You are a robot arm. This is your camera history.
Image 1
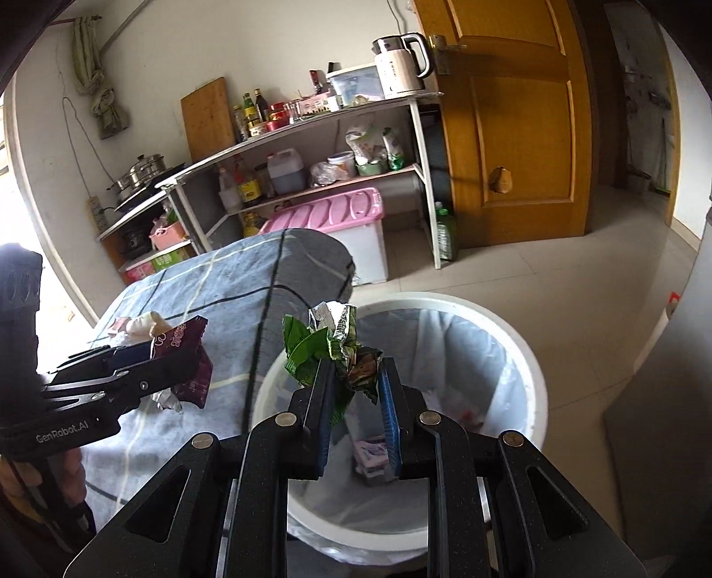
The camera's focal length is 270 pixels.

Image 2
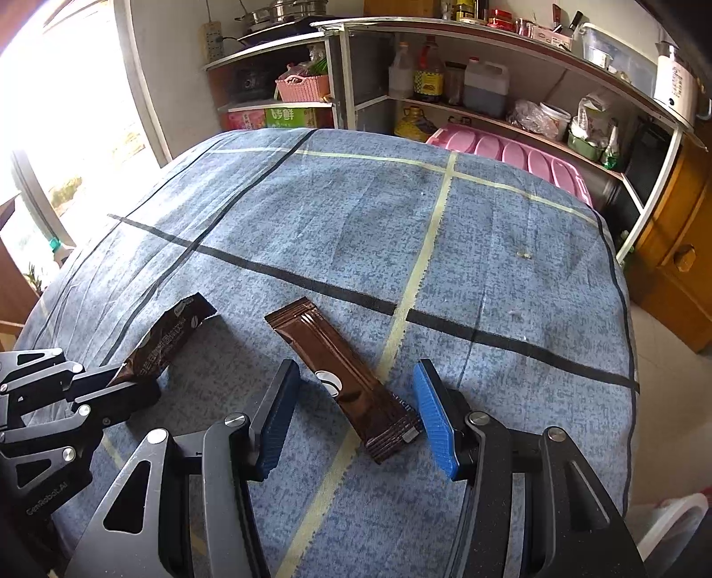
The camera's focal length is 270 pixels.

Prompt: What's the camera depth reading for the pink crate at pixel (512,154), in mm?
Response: 670 mm

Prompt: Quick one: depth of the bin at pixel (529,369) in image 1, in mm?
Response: 176 mm

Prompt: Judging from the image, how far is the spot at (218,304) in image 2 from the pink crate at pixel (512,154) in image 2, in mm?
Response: 906 mm

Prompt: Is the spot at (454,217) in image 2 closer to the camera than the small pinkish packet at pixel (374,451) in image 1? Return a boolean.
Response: true

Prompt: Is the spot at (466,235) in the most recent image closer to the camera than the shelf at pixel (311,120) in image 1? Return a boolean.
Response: true

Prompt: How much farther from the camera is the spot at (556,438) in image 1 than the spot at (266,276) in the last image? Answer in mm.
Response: 328 mm

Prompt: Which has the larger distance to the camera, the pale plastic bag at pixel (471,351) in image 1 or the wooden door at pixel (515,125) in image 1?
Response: the wooden door

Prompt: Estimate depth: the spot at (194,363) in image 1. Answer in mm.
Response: 137 mm

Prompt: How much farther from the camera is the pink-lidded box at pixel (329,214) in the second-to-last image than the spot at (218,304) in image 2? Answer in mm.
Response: 922 mm

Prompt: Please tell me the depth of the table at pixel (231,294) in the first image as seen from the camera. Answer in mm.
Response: 379 mm

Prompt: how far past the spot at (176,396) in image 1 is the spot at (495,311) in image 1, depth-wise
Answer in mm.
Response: 752 mm

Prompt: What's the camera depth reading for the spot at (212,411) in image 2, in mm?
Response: 111 mm

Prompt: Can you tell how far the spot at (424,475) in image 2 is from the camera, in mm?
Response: 90 mm

